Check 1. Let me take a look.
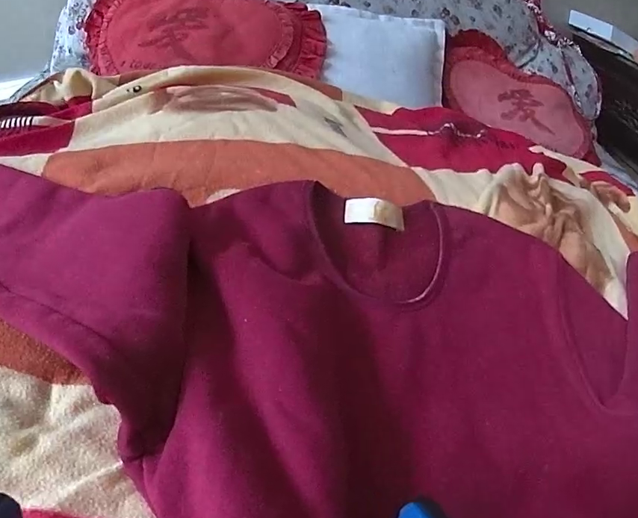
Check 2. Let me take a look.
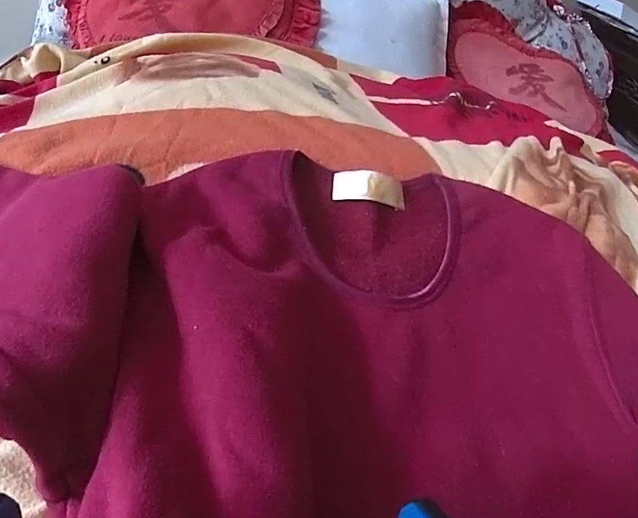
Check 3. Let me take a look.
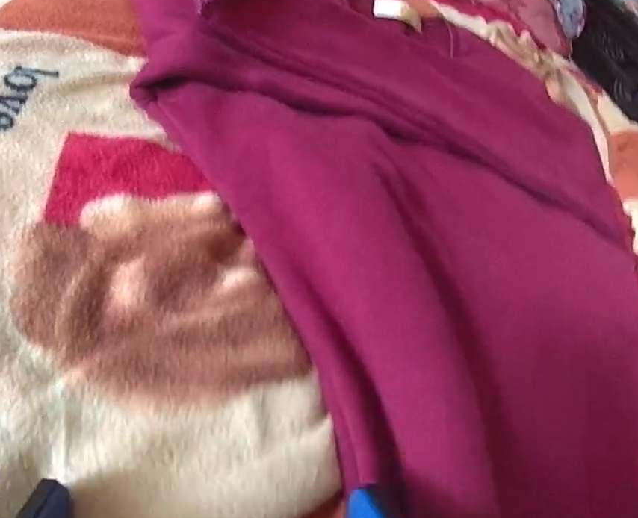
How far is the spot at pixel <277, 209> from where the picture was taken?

18.7 centimetres

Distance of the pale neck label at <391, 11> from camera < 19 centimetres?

No

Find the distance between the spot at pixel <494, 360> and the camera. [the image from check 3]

19.3 centimetres

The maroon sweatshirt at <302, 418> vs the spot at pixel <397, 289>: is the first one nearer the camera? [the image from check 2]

Yes

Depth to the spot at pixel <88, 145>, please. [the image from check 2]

29.4 centimetres

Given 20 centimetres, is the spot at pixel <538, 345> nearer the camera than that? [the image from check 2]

No

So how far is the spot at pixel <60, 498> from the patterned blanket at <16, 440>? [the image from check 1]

4.3 centimetres

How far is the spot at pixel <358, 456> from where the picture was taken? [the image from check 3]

13.9 centimetres

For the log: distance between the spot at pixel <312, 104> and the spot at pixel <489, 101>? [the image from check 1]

57.0 centimetres

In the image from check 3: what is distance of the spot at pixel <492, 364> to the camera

19.1 centimetres

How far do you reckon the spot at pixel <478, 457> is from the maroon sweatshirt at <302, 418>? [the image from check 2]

8.9 centimetres

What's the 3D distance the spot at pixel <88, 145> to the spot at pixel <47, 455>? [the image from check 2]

23.8 centimetres

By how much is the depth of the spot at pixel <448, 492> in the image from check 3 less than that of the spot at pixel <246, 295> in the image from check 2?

6.3 centimetres

